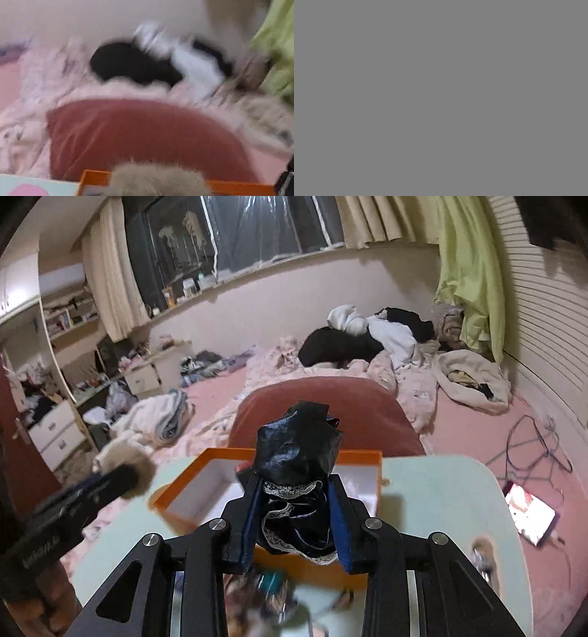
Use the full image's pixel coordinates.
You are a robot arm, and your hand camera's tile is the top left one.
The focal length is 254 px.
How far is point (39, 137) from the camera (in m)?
0.547
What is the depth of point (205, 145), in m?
0.400
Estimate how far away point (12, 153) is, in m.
0.498
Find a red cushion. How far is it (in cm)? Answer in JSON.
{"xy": [142, 138], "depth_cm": 37.5}
